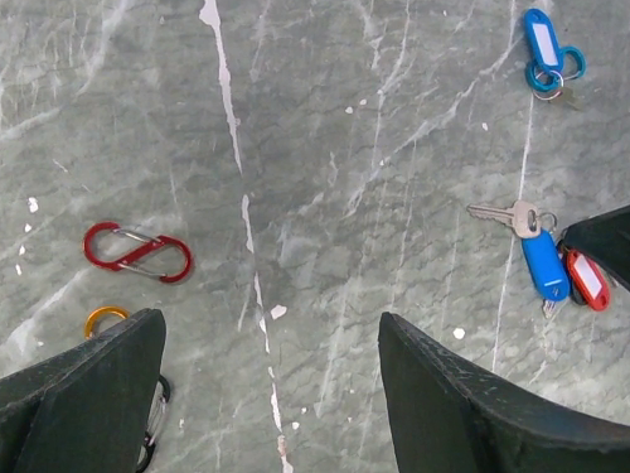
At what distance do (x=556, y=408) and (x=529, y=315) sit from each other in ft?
0.825

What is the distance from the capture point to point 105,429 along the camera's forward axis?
101mm

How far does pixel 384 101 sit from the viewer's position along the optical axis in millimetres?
297

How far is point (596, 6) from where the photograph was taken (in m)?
0.369

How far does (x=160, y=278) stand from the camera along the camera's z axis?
23.4 cm

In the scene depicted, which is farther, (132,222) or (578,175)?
(578,175)

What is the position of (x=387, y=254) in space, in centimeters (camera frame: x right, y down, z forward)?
(4.1, 1.0, 28.4)

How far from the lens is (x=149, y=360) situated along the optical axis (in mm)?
133

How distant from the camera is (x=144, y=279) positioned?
9.30 inches

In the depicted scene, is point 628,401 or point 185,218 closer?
point 185,218

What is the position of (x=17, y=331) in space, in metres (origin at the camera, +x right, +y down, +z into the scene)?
(-0.135, 0.043, 0.214)

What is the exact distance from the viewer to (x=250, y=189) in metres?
0.261

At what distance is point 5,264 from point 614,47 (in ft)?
1.360

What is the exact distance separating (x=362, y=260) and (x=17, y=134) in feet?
0.605

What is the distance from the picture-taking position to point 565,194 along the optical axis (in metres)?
0.336

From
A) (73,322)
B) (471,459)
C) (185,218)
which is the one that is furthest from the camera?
(185,218)

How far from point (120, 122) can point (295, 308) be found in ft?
0.423
